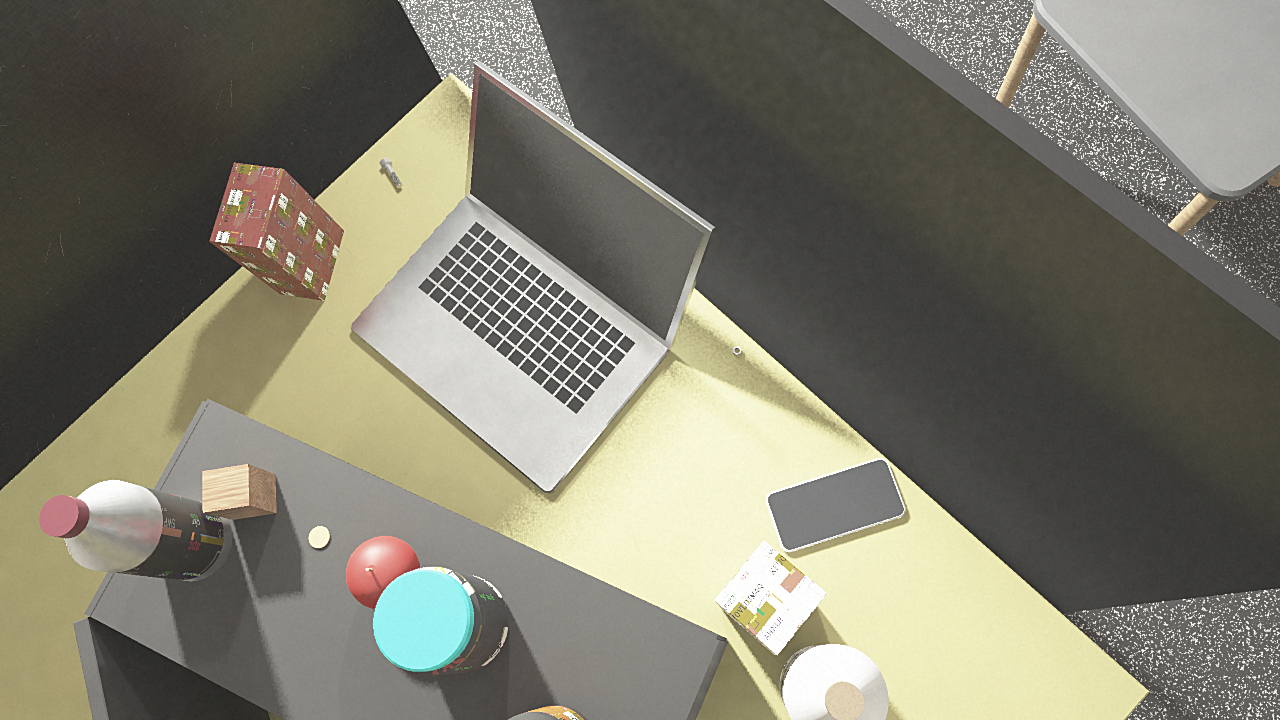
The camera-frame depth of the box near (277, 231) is 1154 millimeters.
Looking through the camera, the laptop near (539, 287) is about 1254 millimeters away.
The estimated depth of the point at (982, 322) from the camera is 1080 millimeters.
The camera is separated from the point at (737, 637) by 1127 millimeters.
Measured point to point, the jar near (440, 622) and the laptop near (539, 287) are 576 millimeters apart.
